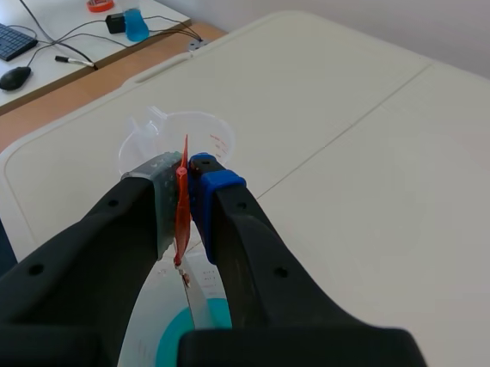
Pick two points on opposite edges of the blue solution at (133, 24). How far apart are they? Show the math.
True size: about 9.3 cm
Opposite edges: (127, 10), (141, 40)
Size in the image = sqrt((141 - 127)^2 + (40 - 10)^2) = 33 px
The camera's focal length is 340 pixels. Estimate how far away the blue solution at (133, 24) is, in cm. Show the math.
Distance from the camera = focal length * true size / size in the image = 340 * 9.3 / 33 = 95.8 cm
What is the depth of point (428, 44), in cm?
58.3
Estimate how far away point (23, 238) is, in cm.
32.9
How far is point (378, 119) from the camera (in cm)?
39.3
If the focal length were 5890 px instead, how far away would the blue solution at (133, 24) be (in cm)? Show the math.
Distance from the camera = focal length * true size / size in the image = 5890 * 9.3 / 33 = 1659.9 cm
